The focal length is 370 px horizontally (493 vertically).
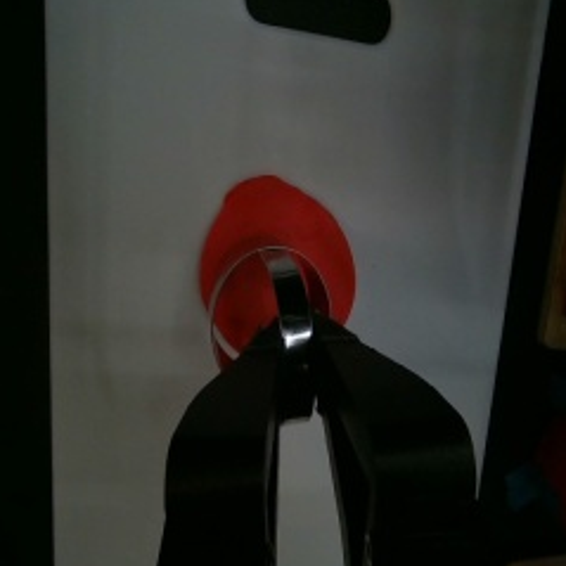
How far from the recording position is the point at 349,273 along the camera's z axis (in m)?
0.239

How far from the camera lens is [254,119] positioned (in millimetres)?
224

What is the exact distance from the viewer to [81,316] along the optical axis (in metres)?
0.217

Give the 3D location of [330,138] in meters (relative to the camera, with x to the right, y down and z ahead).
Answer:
(0.030, -0.068, 0.233)

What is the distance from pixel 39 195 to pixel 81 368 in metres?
0.079

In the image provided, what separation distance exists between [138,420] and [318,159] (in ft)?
0.545

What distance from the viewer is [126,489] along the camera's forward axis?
0.231m

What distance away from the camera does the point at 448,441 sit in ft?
0.235

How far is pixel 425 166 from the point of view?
0.246m

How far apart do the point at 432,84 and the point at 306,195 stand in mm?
100

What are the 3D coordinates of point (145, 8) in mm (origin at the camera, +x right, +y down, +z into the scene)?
(-78, -117, 208)

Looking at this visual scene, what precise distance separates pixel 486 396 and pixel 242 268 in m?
0.191

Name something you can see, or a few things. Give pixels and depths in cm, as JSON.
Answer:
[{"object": "dough", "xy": [264, 228], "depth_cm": 22.5}]

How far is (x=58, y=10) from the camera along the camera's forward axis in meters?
0.201

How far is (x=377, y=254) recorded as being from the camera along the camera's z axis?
0.805ft
